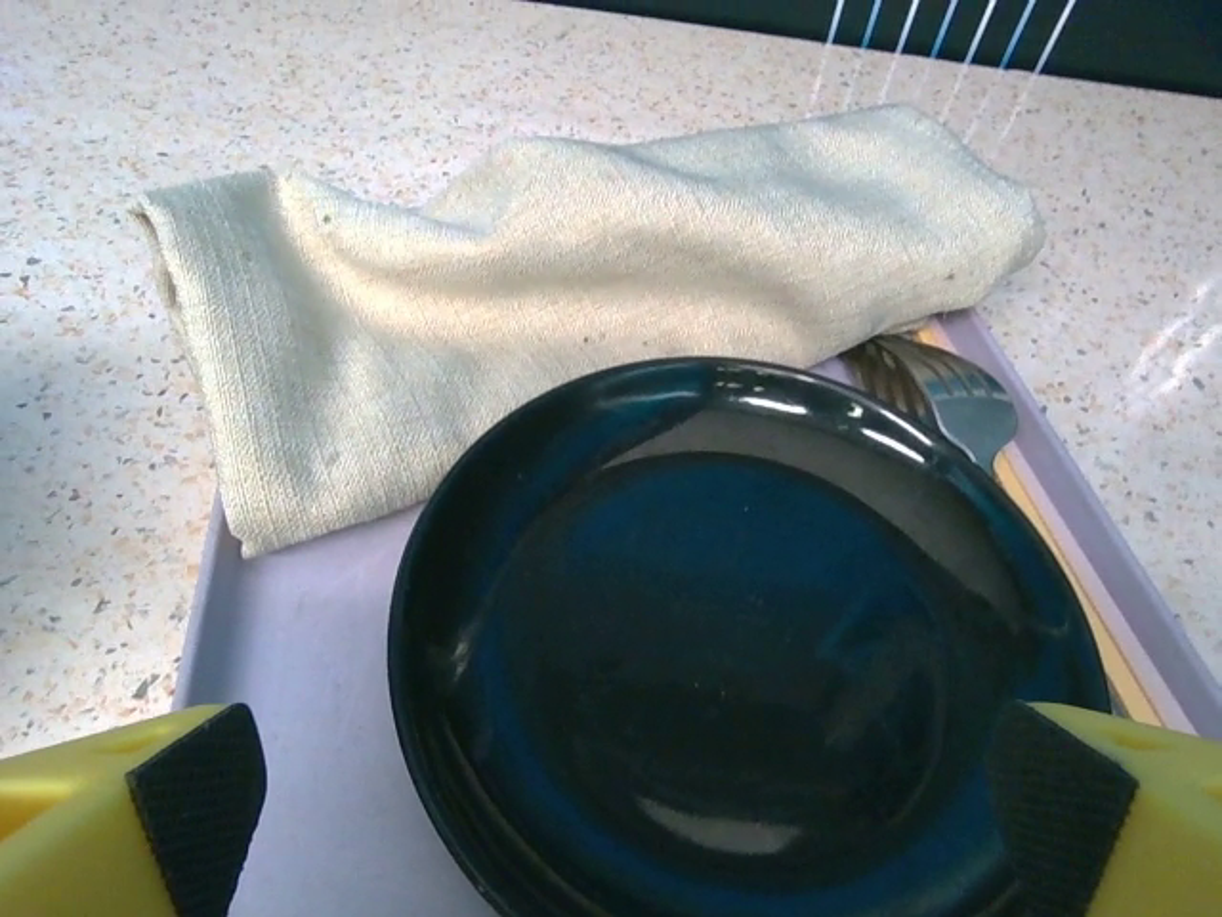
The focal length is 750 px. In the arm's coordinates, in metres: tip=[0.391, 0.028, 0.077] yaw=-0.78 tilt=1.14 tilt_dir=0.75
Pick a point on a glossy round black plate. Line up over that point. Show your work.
Glossy round black plate: at (745, 633)
Spot straight below the gripper: (597, 845)
Error right in the picture ~ 0.032 m
Error up in the picture ~ 0.044 m
Picture right, in the arm's axes = (cos(yaw), sin(yaw)) = (cos(-0.78), sin(-0.78)) = (0.711, -0.703)
Picture up, in the arm's axes = (-sin(yaw), cos(yaw)) = (0.703, 0.711)
Move = error right * picture right + error up * picture up = 0.032 * (0.711, -0.703) + 0.044 * (0.703, 0.711) = (0.054, 0.009) m
New position = tip + move = (0.391, 0.028) + (0.054, 0.009) = (0.445, 0.037) m
Length of the move = sqrt(0.054**2 + 0.009**2) = 0.055 m
Lined up to begin with (within 0.02 m)? 0.055 >= 0.02, so no
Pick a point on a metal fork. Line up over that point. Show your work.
Metal fork: at (955, 392)
Spot straight below the gripper: (597, 845)
Error right in the picture ~ 0.099 m
Error up in the picture ~ 0.118 m
Picture right, in the arm's axes = (cos(yaw), sin(yaw)) = (cos(-0.78), sin(-0.78)) = (0.711, -0.703)
Picture up, in the arm's axes = (-sin(yaw), cos(yaw)) = (0.703, 0.711)
Move = error right * picture right + error up * picture up = 0.099 * (0.711, -0.703) + 0.118 * (0.703, 0.711) = (0.153, 0.014) m
New position = tip + move = (0.391, 0.028) + (0.153, 0.014) = (0.544, 0.042) m
Length of the move = sqrt(0.153**2 + 0.014**2) = 0.154 m
Lined up to begin with (within 0.02 m)? 0.154 >= 0.02, so no
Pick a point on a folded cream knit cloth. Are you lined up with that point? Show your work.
Folded cream knit cloth: at (575, 287)
Spot straight below the gripper: (597, 845)
Error right in the picture ~ -0.009 m
Error up in the picture ~ 0.139 m
Picture right, in the arm's axes = (cos(yaw), sin(yaw)) = (cos(-0.78), sin(-0.78)) = (0.711, -0.703)
Picture up, in the arm's axes = (-sin(yaw), cos(yaw)) = (0.703, 0.711)
Move = error right * picture right + error up * picture up = -0.009 * (0.711, -0.703) + 0.139 * (0.703, 0.711) = (0.091, 0.105) m
New position = tip + move = (0.391, 0.028) + (0.091, 0.105) = (0.482, 0.133) m
Length of the move = sqrt(0.091**2 + 0.105**2) = 0.139 m
Lined up (within 0.02 m)? 0.139 >= 0.02, so no
